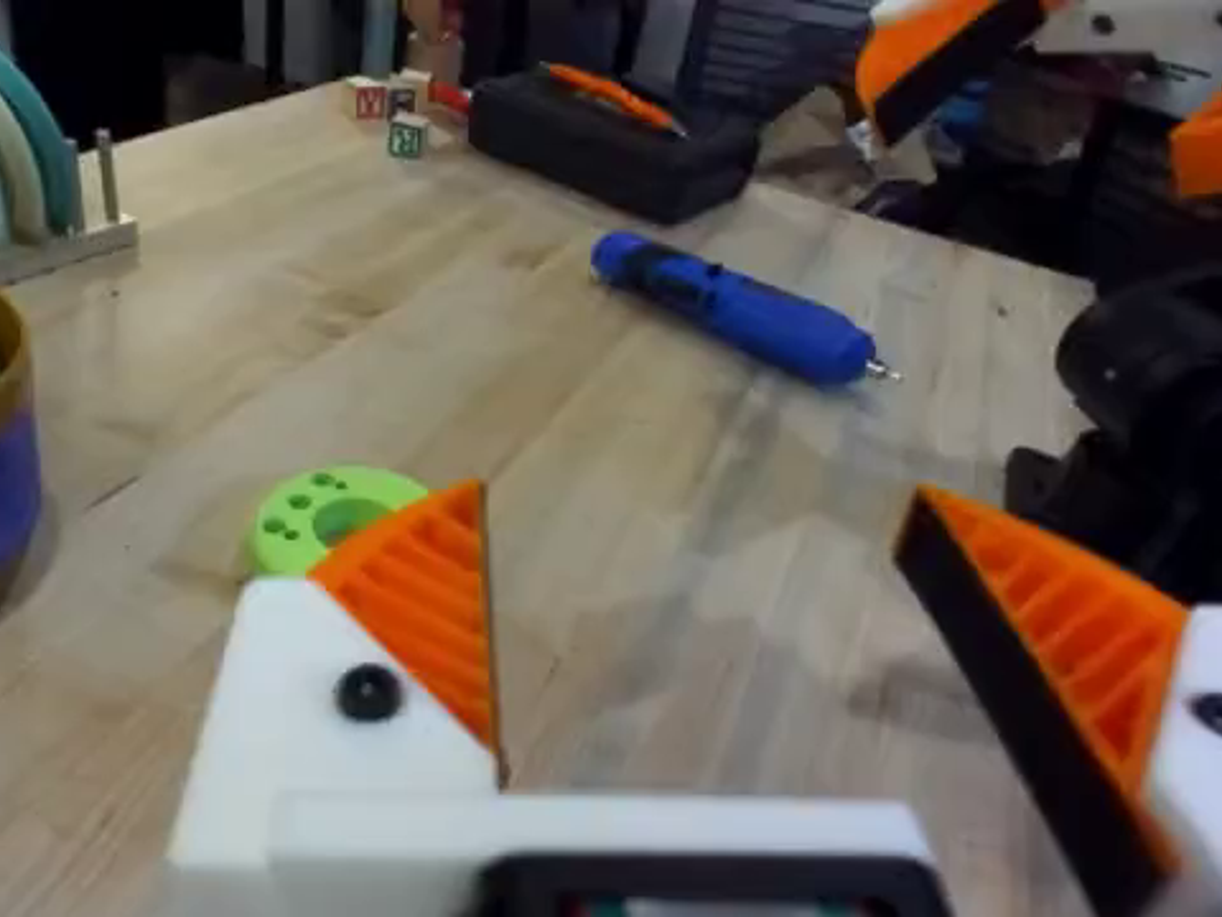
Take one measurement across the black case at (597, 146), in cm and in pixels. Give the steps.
Physical size ~ 26.0 cm
Edge pixels: (472, 119), (746, 179)
Apparent size = sqrt((746 - 472)**2 + (179 - 119)**2) = 280 px
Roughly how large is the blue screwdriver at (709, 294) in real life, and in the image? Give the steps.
Physical size ~ 22.7 cm
Edge pixels: (596, 242), (893, 378)
Apparent size = sqrt((893 - 596)**2 + (378 - 242)**2) = 327 px
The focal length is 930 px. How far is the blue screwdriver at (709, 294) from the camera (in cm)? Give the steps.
Depth = focal length * physical size / apparent size = 930 * 22.7 / 327 = 64.6 cm
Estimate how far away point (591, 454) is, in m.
0.504
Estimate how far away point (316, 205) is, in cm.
72.0
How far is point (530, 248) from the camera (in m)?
0.722
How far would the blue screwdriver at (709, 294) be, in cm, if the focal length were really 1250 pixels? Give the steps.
Depth = focal length * physical size / apparent size = 1250 * 22.7 / 327 = 86.8 cm
